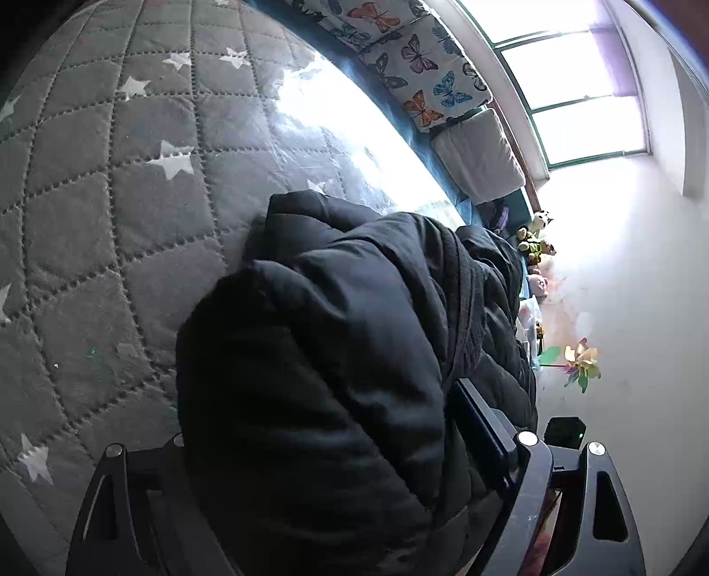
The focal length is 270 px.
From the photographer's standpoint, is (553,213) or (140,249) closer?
(140,249)

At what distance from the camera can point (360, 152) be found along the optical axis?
0.283 meters

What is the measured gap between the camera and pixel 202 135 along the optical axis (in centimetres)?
14.7

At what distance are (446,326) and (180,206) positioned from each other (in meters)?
0.170

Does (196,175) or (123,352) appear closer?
(123,352)

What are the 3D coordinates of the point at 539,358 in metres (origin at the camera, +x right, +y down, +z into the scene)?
(1.475, 0.429, 1.778)

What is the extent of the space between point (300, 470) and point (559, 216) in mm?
3185

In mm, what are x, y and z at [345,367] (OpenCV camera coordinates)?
(-3, 18, 77)

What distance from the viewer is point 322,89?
25.0 centimetres

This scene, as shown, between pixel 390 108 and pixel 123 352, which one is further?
pixel 390 108

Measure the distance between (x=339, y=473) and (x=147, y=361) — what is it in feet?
0.394

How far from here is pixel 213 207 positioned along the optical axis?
0.508 ft

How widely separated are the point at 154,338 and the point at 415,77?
183.0 cm

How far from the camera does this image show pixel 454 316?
5.50 inches

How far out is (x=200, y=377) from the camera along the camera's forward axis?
7.0cm

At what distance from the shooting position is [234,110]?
16.7 cm

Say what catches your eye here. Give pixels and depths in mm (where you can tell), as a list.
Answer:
- black puffer jacket [337,337]: 78 mm
- grey quilted bedspread [111,213]
- white pillow [479,155]: 1601 mm
- paper pinwheel [581,363]: 1338 mm

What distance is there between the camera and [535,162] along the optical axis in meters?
2.173
